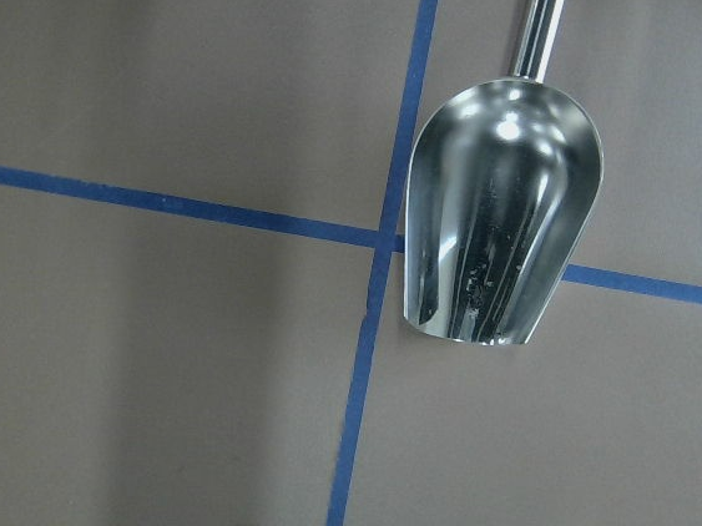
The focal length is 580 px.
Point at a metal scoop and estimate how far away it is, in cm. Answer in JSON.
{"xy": [506, 158], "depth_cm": 29.5}
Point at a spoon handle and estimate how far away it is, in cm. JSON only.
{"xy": [540, 45], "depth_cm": 28.0}
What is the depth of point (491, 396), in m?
0.336
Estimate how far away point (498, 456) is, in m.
0.338
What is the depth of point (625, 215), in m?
0.334
